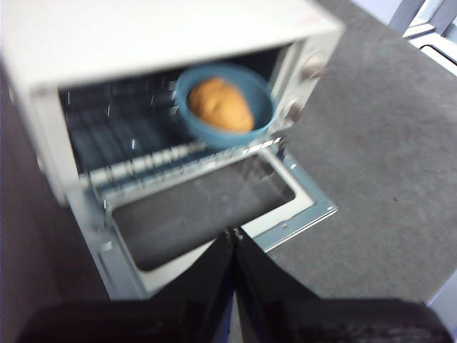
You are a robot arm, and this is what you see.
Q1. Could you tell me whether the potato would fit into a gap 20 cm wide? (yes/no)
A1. Yes

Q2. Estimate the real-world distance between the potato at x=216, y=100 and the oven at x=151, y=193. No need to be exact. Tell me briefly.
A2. 15 cm or so.

